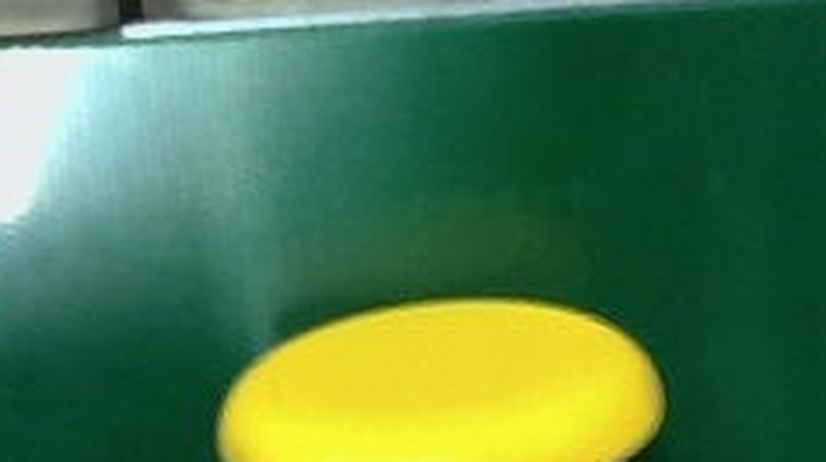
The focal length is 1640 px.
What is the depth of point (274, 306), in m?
0.178
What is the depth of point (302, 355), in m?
0.165
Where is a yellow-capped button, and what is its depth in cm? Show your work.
Location: (442, 407)
Edge pixels: (217, 423), (664, 398)
Span in the image = sqrt((664 - 217)^2 + (423 - 398)^2) = 448 px
Real span ≈ 4.3 cm
Depth = focal length * real span / span in the image = 1640 * 4.3 / 448 = 15.7 cm
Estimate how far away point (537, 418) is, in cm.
15.1
